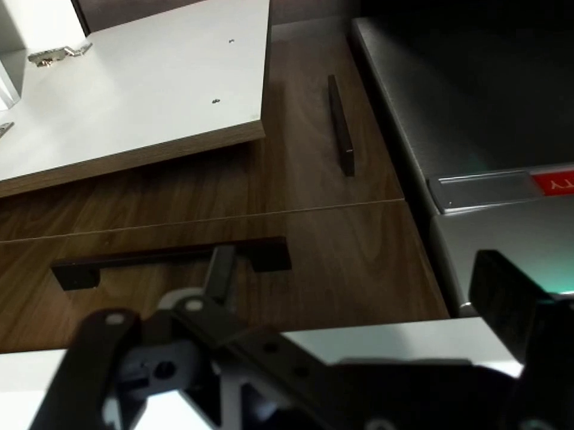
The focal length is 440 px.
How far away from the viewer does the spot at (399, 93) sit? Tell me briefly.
It's roughly 0.595m from the lens.
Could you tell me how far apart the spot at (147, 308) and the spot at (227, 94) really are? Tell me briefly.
I'd say 0.232m.
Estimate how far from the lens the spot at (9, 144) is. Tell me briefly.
Close to 0.511m.
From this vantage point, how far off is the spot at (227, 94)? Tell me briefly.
About 0.459m.
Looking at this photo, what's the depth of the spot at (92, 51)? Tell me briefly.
Close to 0.763m.
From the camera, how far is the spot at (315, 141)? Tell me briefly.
It's 0.565m away.
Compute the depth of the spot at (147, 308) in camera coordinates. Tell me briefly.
0.379m, roughly.
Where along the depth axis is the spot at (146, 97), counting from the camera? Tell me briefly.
0.517m.
